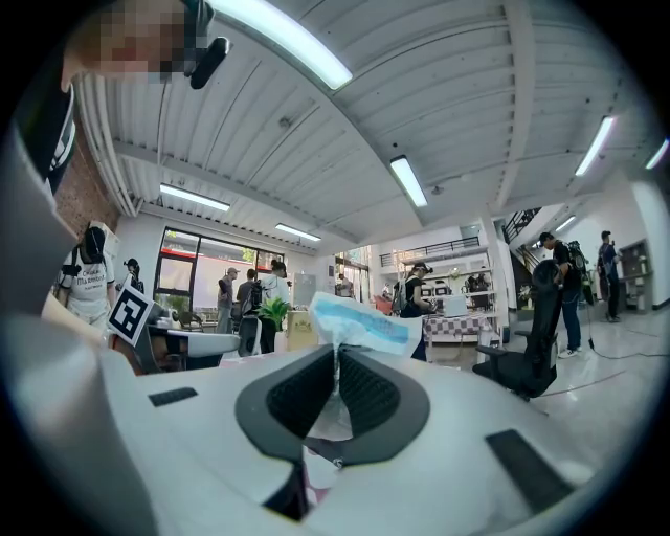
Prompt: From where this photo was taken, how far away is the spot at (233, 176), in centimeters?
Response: About 211.0 cm from the camera.

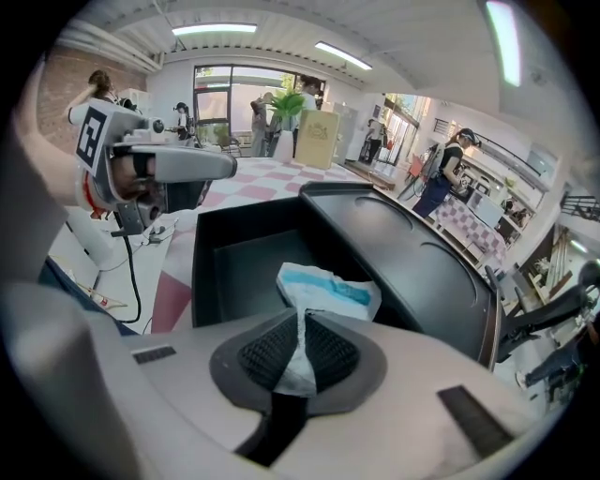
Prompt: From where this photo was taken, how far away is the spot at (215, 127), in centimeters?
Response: About 298.8 cm from the camera.

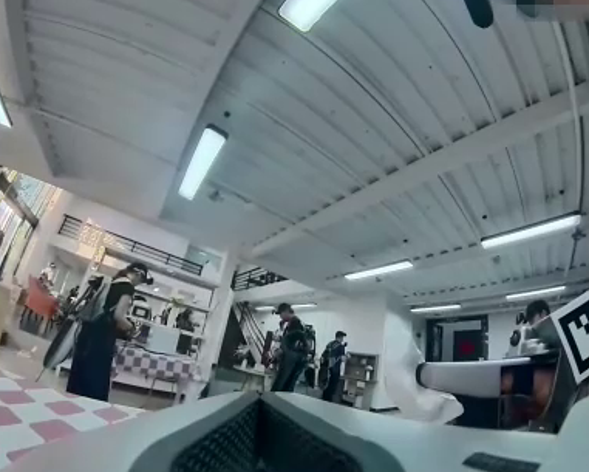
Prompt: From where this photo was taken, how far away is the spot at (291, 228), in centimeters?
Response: About 372.5 cm from the camera.

